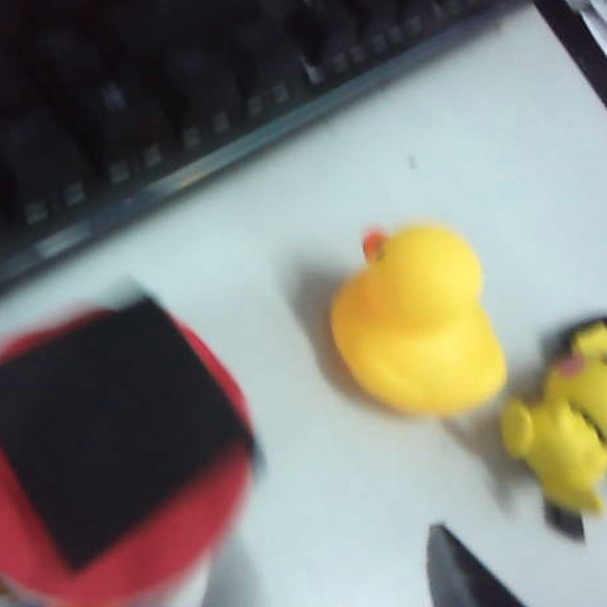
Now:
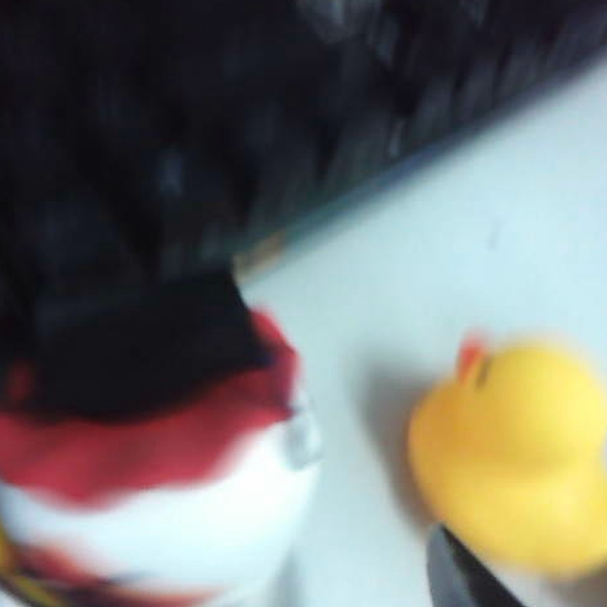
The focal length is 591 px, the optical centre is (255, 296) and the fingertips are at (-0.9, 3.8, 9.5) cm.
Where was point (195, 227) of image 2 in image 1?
[136, 137]
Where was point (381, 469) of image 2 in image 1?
[309, 347]
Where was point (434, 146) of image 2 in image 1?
[350, 74]
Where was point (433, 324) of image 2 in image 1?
[356, 228]
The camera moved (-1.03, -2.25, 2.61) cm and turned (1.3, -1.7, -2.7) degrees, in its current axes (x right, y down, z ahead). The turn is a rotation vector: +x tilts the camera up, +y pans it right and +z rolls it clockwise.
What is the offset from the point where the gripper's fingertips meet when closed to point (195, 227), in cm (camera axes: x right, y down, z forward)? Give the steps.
Match in image 1: (136, 137)
Lens distortion: small
Without the rotation = (136, 137) rotated by (-1.3, 1.7, 2.7) degrees = (162, 147)
Parallax in y = 147 - 227 = -80 px
Pixels from centre = 147 - 296 = -149 px
Depth = (focal length * move down - pixels from centre * move ahead) / parallax = (591 * (-2.25) - (-149) * 2.61) / (-80) = (-1329.75 - (-388.89)) / (-80) = -940.86 / (-80) = 11.8 cm
Right of the camera = (x - centre x) * depth / focal length = (195 - 255) * 11.8 / 591 = -1.2 cm
Down from the camera = (y - centre y) * depth / focal length = (227 - 296) * 11.8 / 591 = -1.4 cm
From the fingertips = (right, down, depth) - fingertips = (-1.2, -1.4, 11.8) - (-0.9, 3.8, 9.5) = (-0.3, -5.2, 2.3) cm
Between the fingers? no
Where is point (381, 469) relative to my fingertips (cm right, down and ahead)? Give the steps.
Match in image 1: (309, 347)
Lens distortion: small
Without the rotation = (309, 347) rotated by (-1.3, 1.7, 2.7) degrees = (324, 364)
Parallax in y = 364 - 469 = -105 px
Pixels from centre = 364 - 296 = 68 px
Depth = (focal length * move down - pixels from centre * move ahead) / parallax = (591 * (-2.25) - 68 * 2.61) / (-105) = (-1329.75 - 177.48) / (-105) = -1507.23 / (-105) = 14.4 cm
Right of the camera = (x - centre x) * depth / focal length = (381 - 255) * 14.4 / 591 = 3.1 cm
Down from the camera = (y - centre y) * depth / focal length = (469 - 296) * 14.4 / 591 = 4.2 cm
From the fingertips = (right, down, depth) - fingertips = (3.1, 4.2, 14.4) - (-0.9, 3.8, 9.5) = (4.0, 0.4, 4.9) cm
Between the fingers? no
